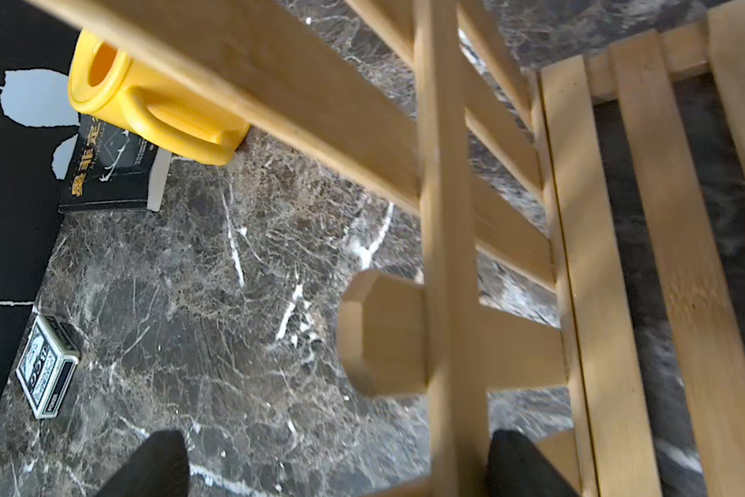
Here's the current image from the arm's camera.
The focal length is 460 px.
What lateral offset separates the yellow can located at (119,90) from the gripper's fingertips? Tell me briefly.

It's 148 mm left.

With 110 mm more along my pointing direction, would I still be short of the yellow can located at (119,90)? True or false?

True

